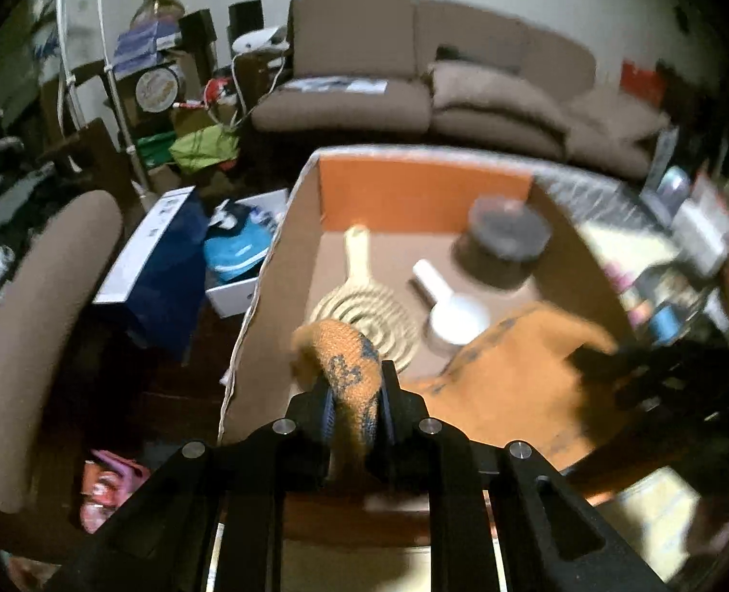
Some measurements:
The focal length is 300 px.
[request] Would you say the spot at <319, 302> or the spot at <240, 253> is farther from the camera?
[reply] The spot at <240, 253>
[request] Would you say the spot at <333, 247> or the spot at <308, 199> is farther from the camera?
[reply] The spot at <333, 247>
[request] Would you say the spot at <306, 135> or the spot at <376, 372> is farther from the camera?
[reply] The spot at <306, 135>
